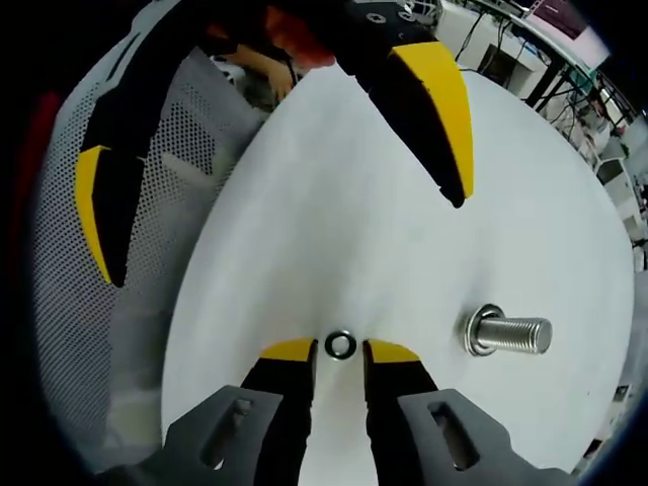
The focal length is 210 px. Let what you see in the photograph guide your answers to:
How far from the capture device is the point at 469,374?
0.113 meters

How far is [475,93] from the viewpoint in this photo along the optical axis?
0.615ft

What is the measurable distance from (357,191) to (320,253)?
0.051 m

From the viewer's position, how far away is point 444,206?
14.4 centimetres

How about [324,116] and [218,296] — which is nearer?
[218,296]

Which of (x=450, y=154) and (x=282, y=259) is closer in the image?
(x=450, y=154)

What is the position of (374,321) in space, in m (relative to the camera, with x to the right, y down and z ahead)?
(0.027, 0.045, 0.126)

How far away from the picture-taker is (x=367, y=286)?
0.132 metres

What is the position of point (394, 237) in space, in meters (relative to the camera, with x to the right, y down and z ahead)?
(0.042, -0.007, 0.139)

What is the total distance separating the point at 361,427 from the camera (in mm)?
107

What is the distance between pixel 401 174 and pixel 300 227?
0.086 metres

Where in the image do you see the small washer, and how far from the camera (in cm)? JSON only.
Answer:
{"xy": [341, 345], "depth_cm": 12.3}

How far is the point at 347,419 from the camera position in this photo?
10.9 cm

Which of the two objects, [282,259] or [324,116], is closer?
[282,259]

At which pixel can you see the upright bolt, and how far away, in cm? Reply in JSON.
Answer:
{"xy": [506, 332], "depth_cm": 7.6}

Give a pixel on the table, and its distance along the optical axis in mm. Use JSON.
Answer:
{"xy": [334, 203], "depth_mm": 146}

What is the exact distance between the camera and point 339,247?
13.8 centimetres

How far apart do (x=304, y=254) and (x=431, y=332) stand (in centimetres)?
9.9

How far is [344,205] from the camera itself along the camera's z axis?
0.146 meters

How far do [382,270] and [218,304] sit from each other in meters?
0.113
